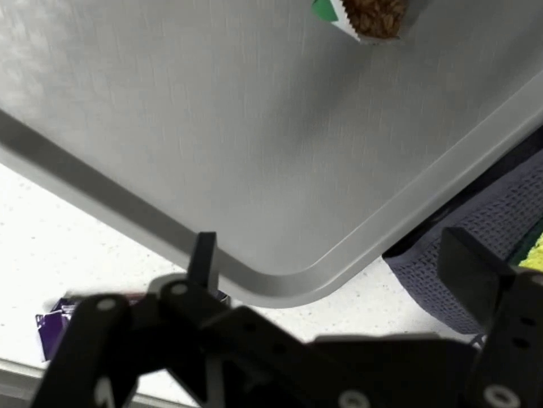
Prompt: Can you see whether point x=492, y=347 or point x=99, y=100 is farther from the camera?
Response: Point x=99, y=100

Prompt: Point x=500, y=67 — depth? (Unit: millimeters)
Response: Approximately 251 mm

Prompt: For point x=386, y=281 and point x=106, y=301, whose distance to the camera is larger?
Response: Point x=386, y=281

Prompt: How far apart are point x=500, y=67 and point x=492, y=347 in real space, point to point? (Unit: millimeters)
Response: Approximately 220 mm

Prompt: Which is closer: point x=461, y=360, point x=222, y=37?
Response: Point x=461, y=360

